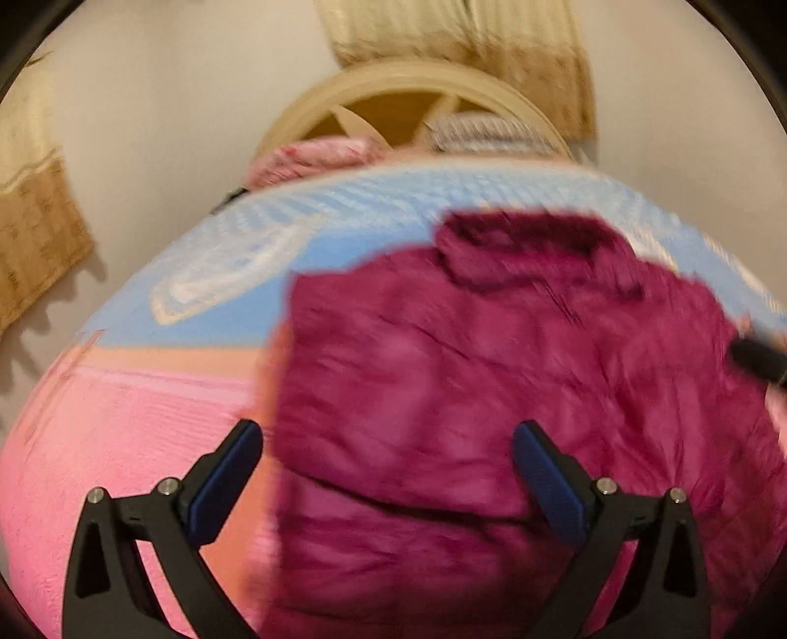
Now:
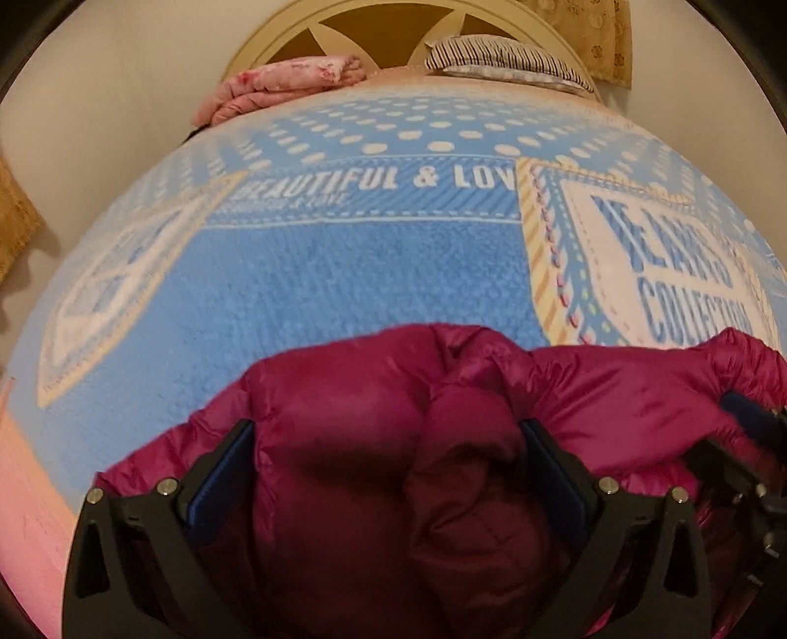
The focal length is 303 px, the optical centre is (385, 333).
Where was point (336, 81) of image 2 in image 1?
[362, 160]
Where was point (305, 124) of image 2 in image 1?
[350, 190]
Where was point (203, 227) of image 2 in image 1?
[308, 237]
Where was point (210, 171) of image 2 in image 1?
[287, 213]
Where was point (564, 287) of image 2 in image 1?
hidden
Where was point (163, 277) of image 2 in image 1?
[290, 256]
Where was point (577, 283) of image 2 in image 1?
hidden
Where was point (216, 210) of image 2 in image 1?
[319, 231]
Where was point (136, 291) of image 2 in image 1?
[267, 263]
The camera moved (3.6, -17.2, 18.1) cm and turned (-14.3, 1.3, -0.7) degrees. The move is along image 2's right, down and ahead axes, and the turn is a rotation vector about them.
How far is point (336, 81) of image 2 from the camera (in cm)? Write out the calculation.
Same point in image 1: (362, 160)
Lens distortion: too large to triangulate
Depth by eye ≈ 63.4 cm
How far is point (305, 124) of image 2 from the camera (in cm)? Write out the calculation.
Same point in image 1: (350, 190)
Lens distortion: too large to triangulate
Depth by eye ≈ 40.9 cm
